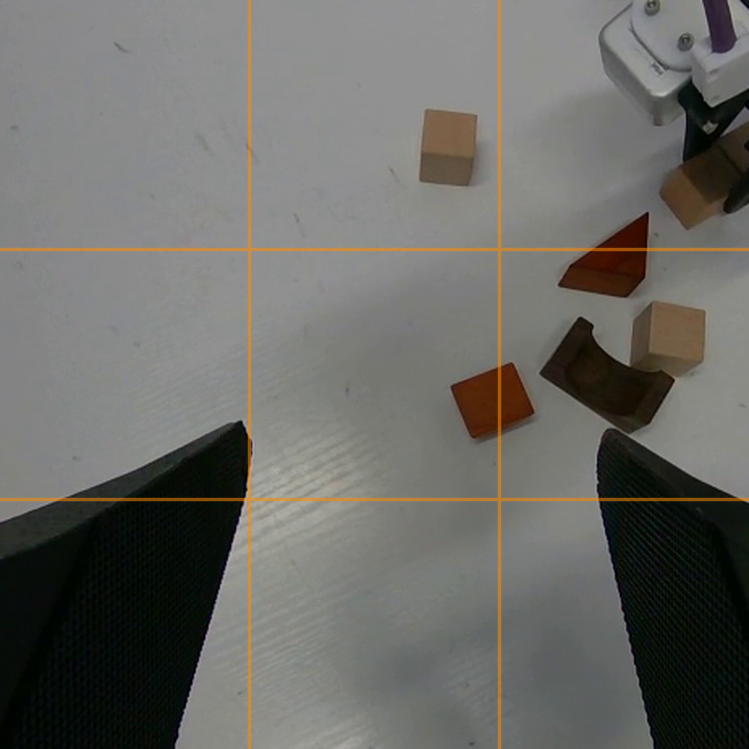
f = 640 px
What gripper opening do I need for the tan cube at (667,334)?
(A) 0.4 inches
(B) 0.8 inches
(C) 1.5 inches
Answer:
C
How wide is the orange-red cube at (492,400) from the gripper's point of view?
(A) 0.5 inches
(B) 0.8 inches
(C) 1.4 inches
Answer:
C
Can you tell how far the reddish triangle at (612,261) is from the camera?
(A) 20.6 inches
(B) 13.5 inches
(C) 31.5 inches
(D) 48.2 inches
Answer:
B
